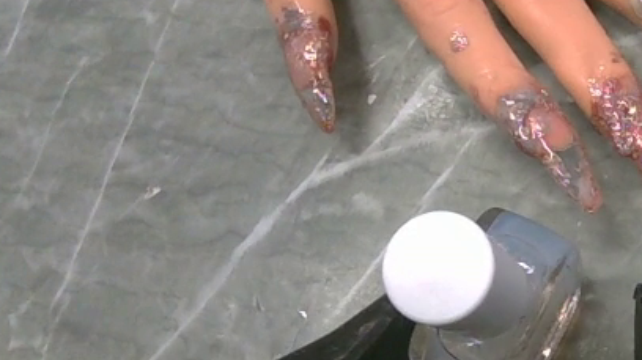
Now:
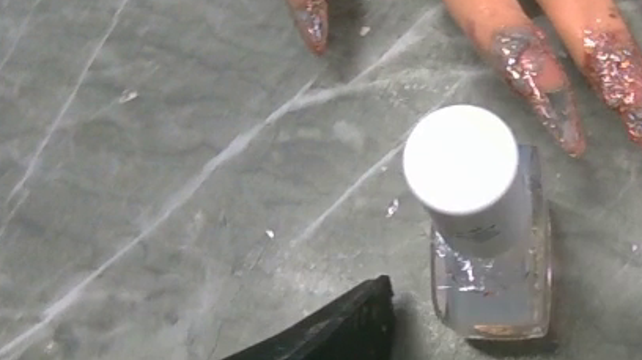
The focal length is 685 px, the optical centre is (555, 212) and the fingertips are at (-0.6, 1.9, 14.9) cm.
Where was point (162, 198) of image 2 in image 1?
[196, 290]
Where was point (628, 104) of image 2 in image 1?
[640, 149]
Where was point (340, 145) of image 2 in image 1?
[361, 217]
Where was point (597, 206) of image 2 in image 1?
[621, 251]
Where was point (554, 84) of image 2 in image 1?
[564, 141]
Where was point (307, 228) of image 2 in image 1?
[339, 304]
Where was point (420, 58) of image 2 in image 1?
[430, 120]
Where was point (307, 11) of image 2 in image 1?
[314, 92]
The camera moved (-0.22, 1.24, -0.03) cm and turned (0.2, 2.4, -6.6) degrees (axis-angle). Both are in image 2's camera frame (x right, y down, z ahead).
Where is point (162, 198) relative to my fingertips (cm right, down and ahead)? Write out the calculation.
Same point in image 1: (196, 290)
Lens distortion: small
Corrected for the turn = (196, 290) rotated by (-0.2, -2.4, 6.6) degrees = (152, 250)
Shift in y = 250 - 198 = 52 px
Pixels from centre = 250 - 212 = 38 px
Depth = (focal length * move down - pixels from centre * move ahead) / shift = (685 * 1.24 - 38 * (-0.03)) / 52 = (849.4 - (-1.14)) / 52 = 850.54 / 52 = 16.4 cm
Right of the camera = (x - centre x) * depth / focal length = (162 - 555) * 16.4 / 685 = -9.4 cm
Down from the camera = (y - centre y) * depth / focal length = (198 - 212) * 16.4 / 685 = -0.3 cm
From the fingertips = (right, down, depth) - fingertips = (-9.4, -0.3, 16.4) - (-0.6, 1.9, 14.9) = (-8.8, -2.2, 1.5) cm
Between the fingers? no
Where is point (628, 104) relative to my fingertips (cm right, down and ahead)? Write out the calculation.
Same point in image 1: (640, 149)
Lens distortion: small
Corrected for the turn = (640, 149) rotated by (-0.2, -2.4, 6.6) degrees = (618, 160)
Shift in y = 160 - 104 = 56 px
Pixels from centre = 160 - 212 = -52 px
Depth = (focal length * move down - pixels from centre * move ahead) / shift = (685 * 1.24 - (-52) * (-0.03)) / 56 = (849.4 - 1.56) / 56 = 847.84 / 56 = 15.1 cm
Right of the camera = (x - centre x) * depth / focal length = (628 - 555) * 15.1 / 685 = 1.6 cm
Down from the camera = (y - centre y) * depth / focal length = (104 - 212) * 15.1 / 685 = -2.4 cm
From the fingertips = (right, down, depth) - fingertips = (1.6, -2.4, 15.1) - (-0.6, 1.9, 14.9) = (2.2, -4.3, 0.2) cm
Between the fingers? no
